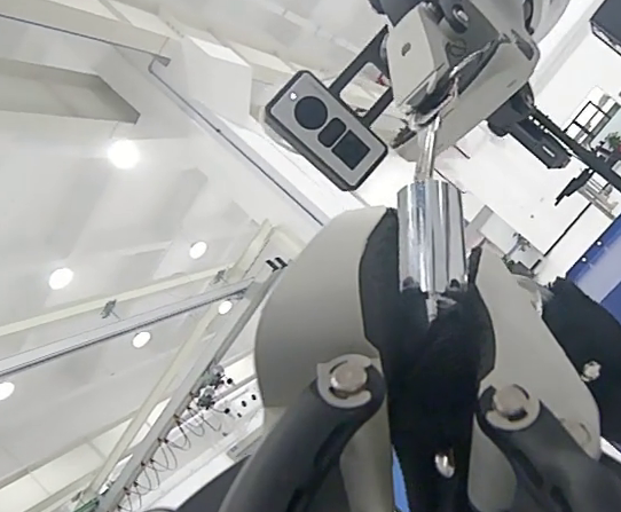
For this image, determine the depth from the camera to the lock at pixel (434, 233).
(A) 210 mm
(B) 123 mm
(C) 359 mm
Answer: (B) 123 mm
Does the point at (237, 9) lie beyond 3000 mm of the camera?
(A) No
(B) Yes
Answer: (B) Yes
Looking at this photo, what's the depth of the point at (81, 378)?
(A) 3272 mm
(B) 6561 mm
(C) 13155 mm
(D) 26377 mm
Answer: (B) 6561 mm
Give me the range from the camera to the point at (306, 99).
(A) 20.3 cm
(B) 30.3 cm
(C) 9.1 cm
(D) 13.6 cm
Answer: (B) 30.3 cm
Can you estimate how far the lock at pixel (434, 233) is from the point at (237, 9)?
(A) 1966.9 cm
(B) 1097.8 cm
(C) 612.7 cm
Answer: (C) 612.7 cm
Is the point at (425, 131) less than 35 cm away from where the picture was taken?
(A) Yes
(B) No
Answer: (A) Yes
